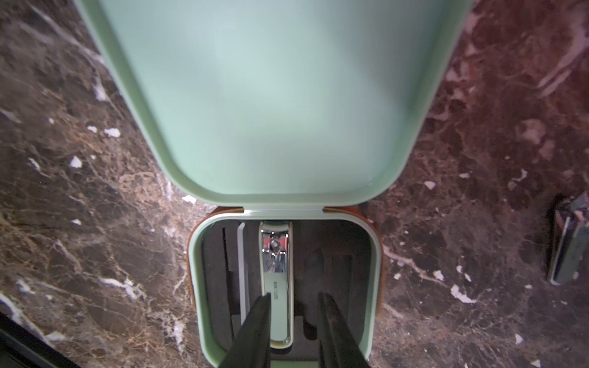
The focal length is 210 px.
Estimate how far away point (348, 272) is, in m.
0.13
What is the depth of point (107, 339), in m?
0.15
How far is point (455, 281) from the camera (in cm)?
13.9
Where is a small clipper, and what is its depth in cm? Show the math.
Position in the image: (275, 230)
Endpoints: (261, 285), (293, 284)
Span in the image = √((293 - 261)² + (285 - 284)²) = 32 px
True span ≈ 1.9 cm
Depth = focal length · true span / span in the image = 210 · 1.9 / 32 = 12.5 cm
